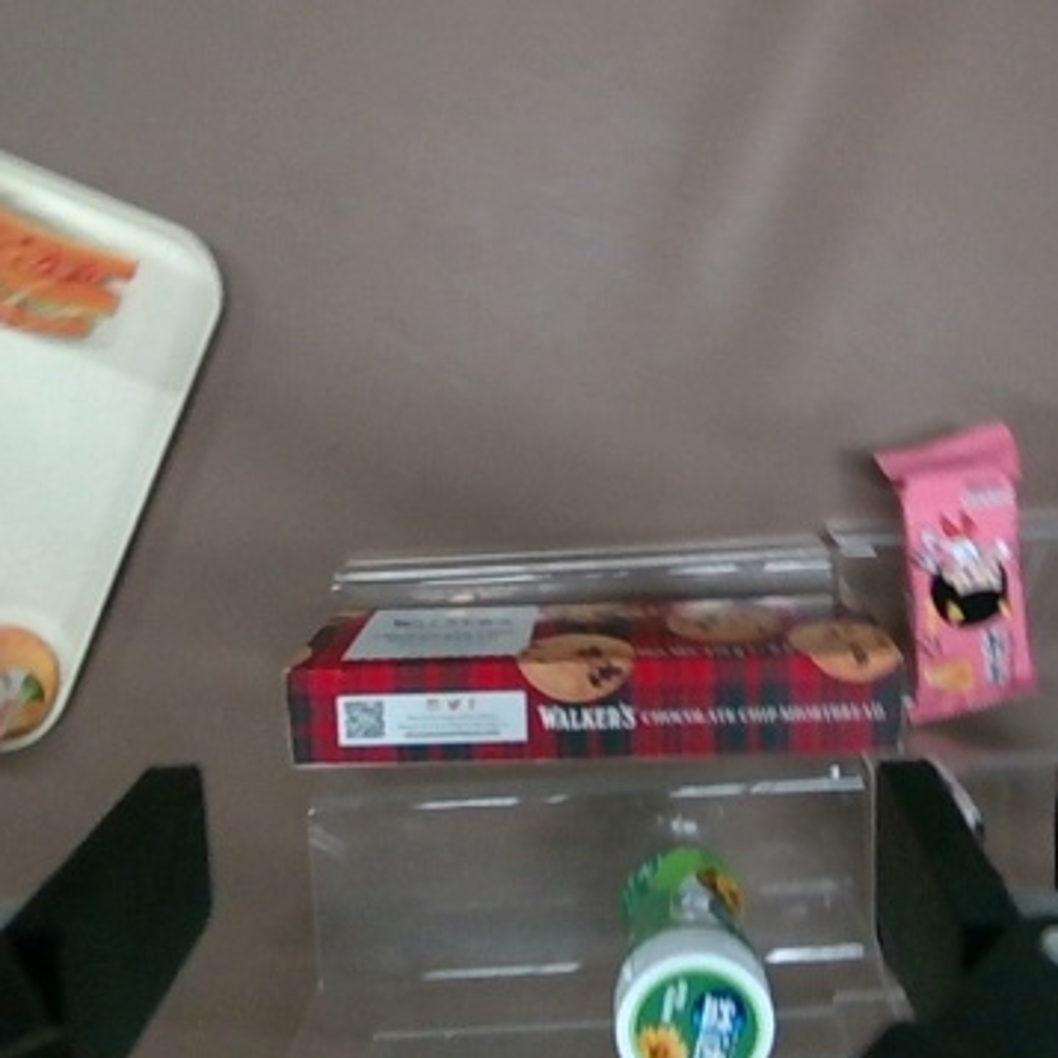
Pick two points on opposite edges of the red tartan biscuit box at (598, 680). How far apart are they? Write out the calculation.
Real span: about 23.6 cm
Endpoints: (288, 688), (901, 673)
Span in the image = sqrt((901 - 288)^2 + (688 - 673)^2) = 613 px
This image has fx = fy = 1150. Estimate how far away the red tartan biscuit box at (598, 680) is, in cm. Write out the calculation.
Distance = focal length * real span / span in the image = 1150 * 23.6 / 613 = 44.3 cm
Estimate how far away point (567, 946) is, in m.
0.547
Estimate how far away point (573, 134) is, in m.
0.543
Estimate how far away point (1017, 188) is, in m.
0.547
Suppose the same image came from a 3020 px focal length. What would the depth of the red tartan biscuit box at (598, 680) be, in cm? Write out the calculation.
Distance = focal length * real span / span in the image = 3020 * 23.6 / 613 = 116.3 cm
